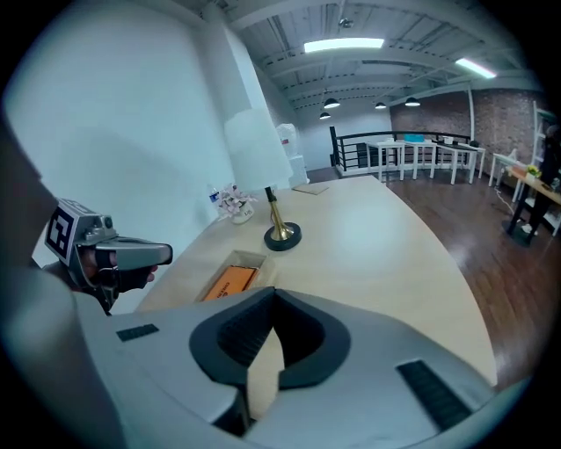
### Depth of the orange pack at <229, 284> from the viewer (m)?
0.246 m

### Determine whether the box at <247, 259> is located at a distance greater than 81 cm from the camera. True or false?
false

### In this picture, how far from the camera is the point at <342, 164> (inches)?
128.7 in

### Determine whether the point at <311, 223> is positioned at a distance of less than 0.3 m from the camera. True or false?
false

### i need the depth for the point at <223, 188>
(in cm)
60.3 cm

